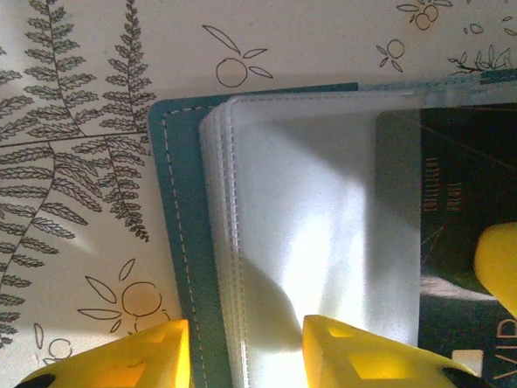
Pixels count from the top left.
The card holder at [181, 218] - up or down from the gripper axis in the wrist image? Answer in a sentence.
To be aimed dead at the card holder at [181, 218], I should move in my camera view up.

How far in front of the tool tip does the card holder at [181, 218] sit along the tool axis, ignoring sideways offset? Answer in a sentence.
The forward offset of the card holder at [181, 218] from the gripper's fingertips along the approach axis is 9 mm.

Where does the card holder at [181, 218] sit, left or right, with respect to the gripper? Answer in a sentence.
To bring the tool in line with the card holder at [181, 218], nudge it left.

